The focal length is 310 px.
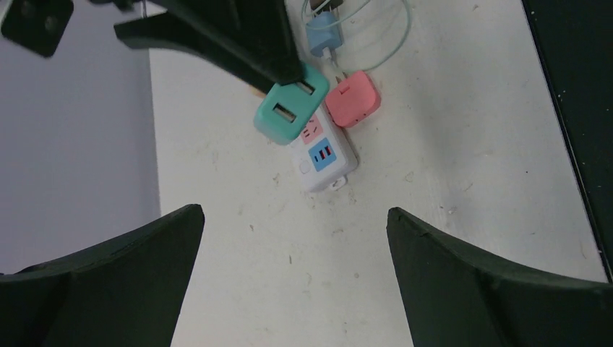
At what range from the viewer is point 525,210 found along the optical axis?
0.298 metres

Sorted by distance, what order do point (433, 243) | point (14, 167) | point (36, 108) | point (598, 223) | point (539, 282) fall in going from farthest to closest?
point (36, 108)
point (14, 167)
point (598, 223)
point (433, 243)
point (539, 282)

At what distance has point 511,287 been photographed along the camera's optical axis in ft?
0.196

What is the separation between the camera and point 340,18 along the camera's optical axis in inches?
17.08

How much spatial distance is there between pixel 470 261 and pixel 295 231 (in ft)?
1.283

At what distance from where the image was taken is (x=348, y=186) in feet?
1.361

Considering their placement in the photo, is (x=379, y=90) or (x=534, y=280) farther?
(x=379, y=90)

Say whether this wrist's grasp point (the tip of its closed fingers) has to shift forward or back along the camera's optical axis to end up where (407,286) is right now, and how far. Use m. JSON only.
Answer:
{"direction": "back", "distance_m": 0.029}

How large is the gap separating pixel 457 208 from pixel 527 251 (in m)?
0.073

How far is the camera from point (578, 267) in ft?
0.898

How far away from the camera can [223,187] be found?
0.568 m

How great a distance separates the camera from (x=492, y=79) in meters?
0.320

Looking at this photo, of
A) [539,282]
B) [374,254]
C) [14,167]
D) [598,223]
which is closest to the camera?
[539,282]

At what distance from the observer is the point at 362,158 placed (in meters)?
0.405

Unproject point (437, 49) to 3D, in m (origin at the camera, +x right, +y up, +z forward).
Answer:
(0.151, 0.146, 0.354)

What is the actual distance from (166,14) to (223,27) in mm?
69

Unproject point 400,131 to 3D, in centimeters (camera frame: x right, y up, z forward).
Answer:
(11.5, 5.5, 37.7)

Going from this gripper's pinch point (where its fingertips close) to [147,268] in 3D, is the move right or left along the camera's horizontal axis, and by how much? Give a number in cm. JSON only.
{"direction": "left", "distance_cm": 4.5}

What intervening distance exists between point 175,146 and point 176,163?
0.120ft

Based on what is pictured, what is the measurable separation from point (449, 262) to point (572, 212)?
0.914ft

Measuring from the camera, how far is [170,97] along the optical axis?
2.258ft

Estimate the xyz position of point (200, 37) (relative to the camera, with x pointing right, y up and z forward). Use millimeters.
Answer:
(-65, 87, 193)

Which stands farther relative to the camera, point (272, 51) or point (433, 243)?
point (272, 51)

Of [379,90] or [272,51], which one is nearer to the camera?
[272,51]

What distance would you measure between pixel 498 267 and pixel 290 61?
0.409 ft

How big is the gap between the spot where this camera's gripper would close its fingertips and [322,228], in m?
0.294

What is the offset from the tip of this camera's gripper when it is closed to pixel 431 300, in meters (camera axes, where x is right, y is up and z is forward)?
(0.045, -0.021, -0.053)
